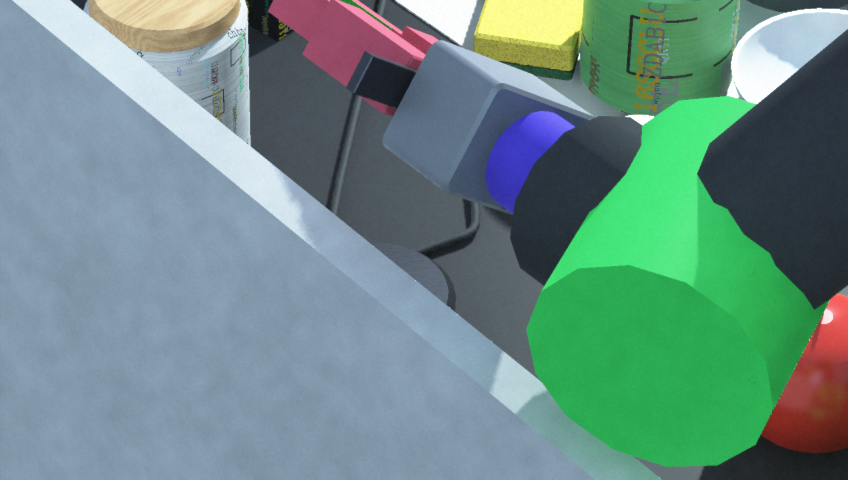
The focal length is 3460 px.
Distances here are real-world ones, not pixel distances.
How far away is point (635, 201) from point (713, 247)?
1.61 inches

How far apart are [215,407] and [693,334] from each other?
359 mm

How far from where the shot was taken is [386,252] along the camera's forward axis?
182.2cm

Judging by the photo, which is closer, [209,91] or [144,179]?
[144,179]

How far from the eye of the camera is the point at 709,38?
1922mm

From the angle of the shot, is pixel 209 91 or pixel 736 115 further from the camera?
pixel 209 91

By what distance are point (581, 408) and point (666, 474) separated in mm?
441

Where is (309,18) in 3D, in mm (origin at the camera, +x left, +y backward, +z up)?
(49, -1479, 95)

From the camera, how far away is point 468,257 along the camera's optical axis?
1.872m

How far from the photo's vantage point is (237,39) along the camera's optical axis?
183.5 centimetres

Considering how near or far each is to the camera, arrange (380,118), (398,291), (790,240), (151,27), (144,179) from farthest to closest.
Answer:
(380,118) → (151,27) → (144,179) → (398,291) → (790,240)

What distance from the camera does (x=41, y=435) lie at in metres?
1.742

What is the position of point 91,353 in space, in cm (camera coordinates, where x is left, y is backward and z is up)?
(15.9, -165.1, -5.4)

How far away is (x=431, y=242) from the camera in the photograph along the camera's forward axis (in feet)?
6.139

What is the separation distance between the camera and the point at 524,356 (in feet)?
5.956

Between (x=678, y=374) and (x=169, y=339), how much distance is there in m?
0.359

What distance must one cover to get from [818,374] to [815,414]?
2.1 cm

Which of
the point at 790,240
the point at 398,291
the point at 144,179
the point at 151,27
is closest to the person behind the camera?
the point at 790,240

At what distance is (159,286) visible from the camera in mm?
1561

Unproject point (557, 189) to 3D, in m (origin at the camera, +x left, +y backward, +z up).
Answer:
(-0.052, -1.337, 0.020)

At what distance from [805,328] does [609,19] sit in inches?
25.19

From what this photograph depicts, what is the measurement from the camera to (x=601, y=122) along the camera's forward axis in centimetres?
135.4

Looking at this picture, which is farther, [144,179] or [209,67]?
[209,67]
